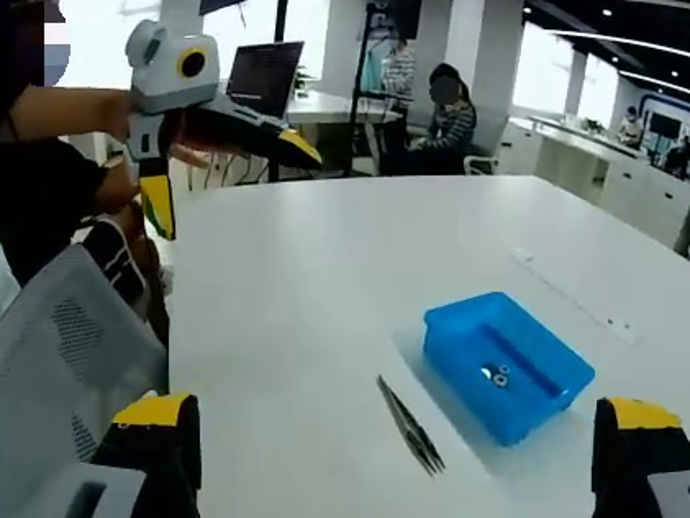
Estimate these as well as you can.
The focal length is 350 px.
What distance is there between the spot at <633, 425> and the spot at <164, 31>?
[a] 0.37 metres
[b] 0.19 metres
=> [a]
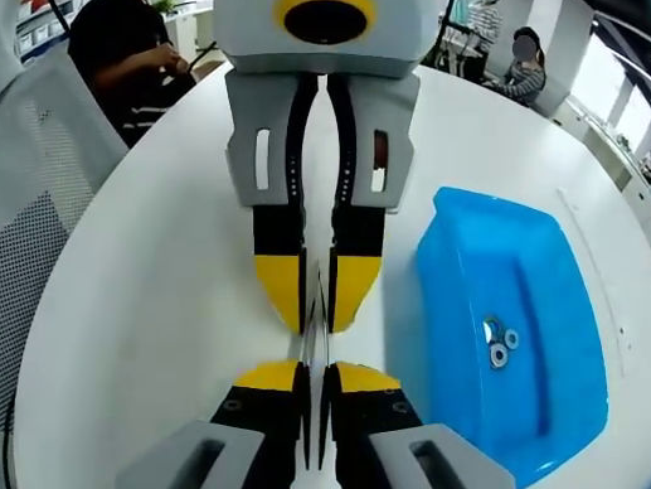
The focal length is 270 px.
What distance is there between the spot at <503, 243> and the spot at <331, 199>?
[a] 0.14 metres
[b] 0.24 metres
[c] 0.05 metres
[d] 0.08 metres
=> [a]
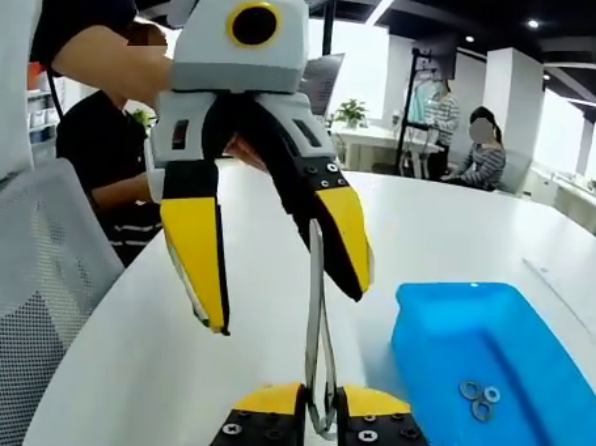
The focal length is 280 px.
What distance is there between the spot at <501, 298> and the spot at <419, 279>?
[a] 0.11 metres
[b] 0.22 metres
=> [a]
